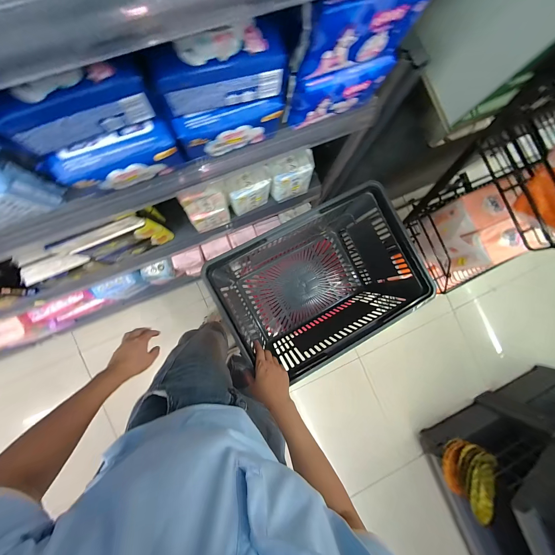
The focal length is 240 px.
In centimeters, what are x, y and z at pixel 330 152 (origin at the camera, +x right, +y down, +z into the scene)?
(15.6, -36.9, 71.5)

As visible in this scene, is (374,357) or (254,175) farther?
(374,357)

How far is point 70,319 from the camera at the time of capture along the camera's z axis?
0.920 meters

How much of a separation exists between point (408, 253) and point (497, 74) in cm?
33.8

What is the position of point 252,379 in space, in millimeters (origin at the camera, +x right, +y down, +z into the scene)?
(-51, 211, 501)

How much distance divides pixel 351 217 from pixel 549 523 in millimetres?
1076

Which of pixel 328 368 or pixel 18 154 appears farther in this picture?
pixel 328 368

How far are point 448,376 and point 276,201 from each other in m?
1.173

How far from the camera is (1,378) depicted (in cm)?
108.6

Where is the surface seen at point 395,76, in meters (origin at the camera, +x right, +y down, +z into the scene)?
(0.206, -0.352, 0.424)

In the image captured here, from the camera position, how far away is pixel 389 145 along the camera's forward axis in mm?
669

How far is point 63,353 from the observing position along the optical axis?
4.142ft

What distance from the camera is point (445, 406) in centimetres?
114.9

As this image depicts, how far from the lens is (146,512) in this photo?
0.170m

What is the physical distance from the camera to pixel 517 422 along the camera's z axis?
0.942 m

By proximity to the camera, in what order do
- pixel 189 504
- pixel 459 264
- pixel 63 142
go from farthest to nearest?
1. pixel 459 264
2. pixel 63 142
3. pixel 189 504

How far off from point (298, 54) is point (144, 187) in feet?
0.933

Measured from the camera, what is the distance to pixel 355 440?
1.431 m

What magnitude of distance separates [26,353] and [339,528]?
152.7cm

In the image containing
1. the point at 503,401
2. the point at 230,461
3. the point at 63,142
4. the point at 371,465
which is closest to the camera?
the point at 230,461

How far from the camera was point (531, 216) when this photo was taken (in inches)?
15.05

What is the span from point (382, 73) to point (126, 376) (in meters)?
0.649

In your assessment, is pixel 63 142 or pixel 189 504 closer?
pixel 189 504
